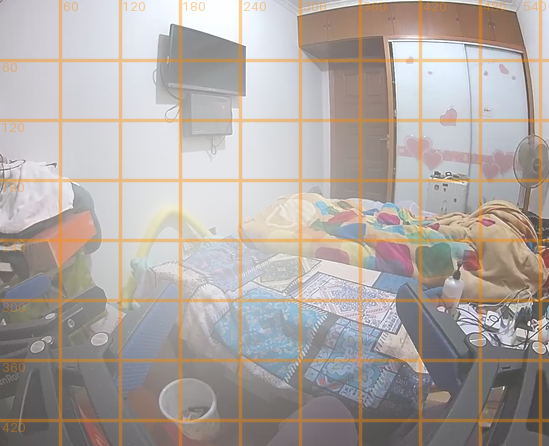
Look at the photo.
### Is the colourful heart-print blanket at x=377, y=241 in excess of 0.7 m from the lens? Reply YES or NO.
YES

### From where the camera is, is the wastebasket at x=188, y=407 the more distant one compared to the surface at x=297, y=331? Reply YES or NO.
YES

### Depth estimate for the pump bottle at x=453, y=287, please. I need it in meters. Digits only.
0.64

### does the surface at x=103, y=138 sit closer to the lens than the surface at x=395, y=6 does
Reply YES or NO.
YES

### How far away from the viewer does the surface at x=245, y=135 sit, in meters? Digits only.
2.02

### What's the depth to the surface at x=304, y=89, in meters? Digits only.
2.70

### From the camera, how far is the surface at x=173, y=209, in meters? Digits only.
1.50

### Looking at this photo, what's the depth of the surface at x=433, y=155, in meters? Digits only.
2.05

